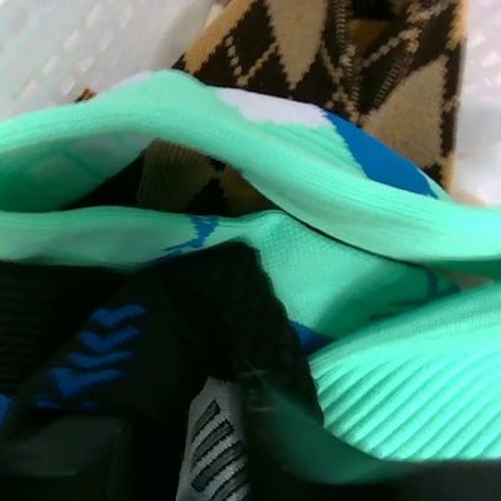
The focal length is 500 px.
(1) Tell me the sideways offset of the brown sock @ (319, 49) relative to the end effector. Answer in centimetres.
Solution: right 4.1 centimetres
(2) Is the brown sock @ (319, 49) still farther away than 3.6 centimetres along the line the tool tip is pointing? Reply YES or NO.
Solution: YES
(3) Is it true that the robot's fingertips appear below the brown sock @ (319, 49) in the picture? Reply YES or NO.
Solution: YES
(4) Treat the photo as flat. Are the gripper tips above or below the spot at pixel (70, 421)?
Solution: above
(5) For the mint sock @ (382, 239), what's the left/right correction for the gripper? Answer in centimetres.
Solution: right 4.4 centimetres
